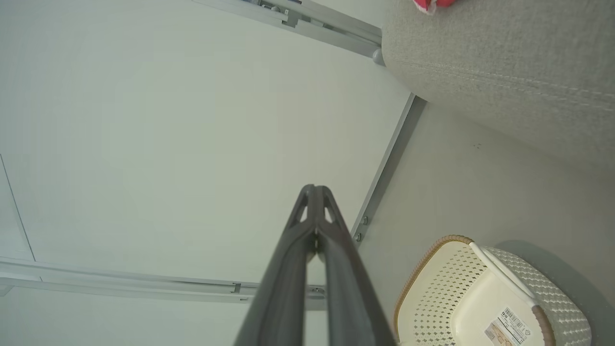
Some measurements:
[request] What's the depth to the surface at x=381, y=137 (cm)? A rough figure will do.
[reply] 77
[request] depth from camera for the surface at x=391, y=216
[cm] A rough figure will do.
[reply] 84
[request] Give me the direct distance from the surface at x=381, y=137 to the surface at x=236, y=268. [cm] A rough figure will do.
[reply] 77
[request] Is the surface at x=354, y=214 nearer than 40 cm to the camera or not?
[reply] No.
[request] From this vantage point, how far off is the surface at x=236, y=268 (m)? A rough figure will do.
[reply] 0.97
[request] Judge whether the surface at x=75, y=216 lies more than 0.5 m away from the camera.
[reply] Yes.
